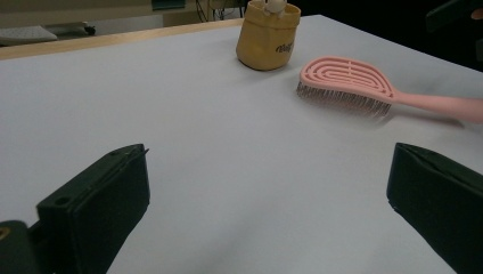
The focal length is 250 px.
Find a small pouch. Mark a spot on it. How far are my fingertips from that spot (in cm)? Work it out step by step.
Where the fingertips would meet: pixel (262, 153), depth ≈ 11.4 cm
Small pouch: pixel (267, 34), depth ≈ 32.1 cm
Forward = object depth − fingertip depth = 32.1 − 11.4 = 20.7 cm
Right of the fingertips ≈ 2.3 cm
Down from the fingertips ≈ -14.0 cm
Straight-line distance = √(forward² + right² + down²) = √(20.7² + 2.3² + (-14.0)²) = 25.1 cm
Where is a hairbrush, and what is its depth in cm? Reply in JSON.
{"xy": [343, 82], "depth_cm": 28.7}
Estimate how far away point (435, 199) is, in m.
0.07
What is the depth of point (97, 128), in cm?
22.2
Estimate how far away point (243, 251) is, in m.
0.15
